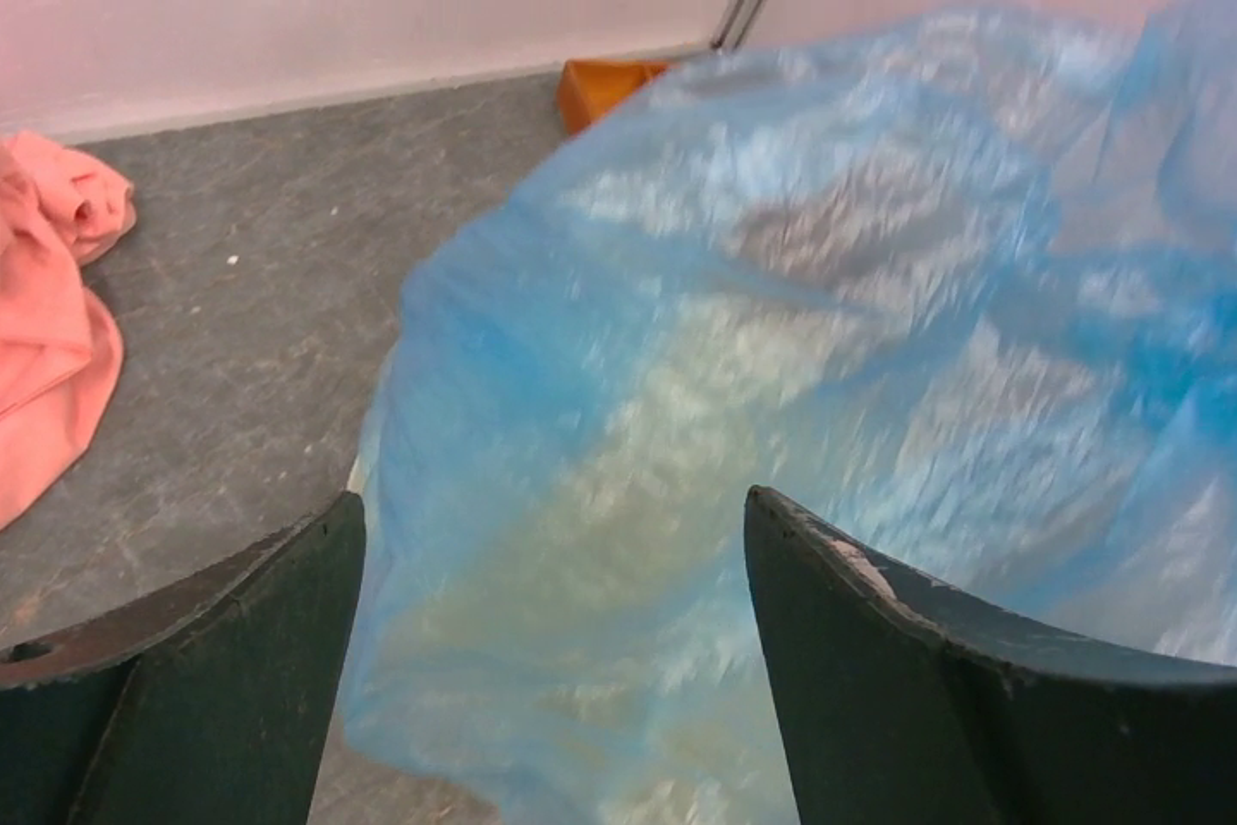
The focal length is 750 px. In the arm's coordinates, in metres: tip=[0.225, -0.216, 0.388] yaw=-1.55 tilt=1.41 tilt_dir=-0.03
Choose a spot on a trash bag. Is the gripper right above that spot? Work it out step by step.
Trash bag: pixel (789, 201)
Where the gripper would land: (401, 735)
Offset right in the image ≈ 0.068 m
Offset up in the image ≈ 0.097 m
Image right, in the arm's axes = (cos(yaw), sin(yaw)) = (cos(-1.55), sin(-1.55)) = (0.021, -1.000)
Image up, in the arm's axes = (-sin(yaw), cos(yaw)) = (1.000, 0.021)
Move = offset right · image right + offset up · image up = 0.068 · (0.021, -1.000) + 0.097 · (1.000, 0.021) = (0.098, -0.066) m
Goal = tip + move = (0.225, -0.216) + (0.098, -0.066) = (0.323, -0.282) m
Length of the move = √(0.098² + (-0.066)²) = 0.118 m
Lined up (within 0.02 m)? 0.118 ≥ 0.02, so no
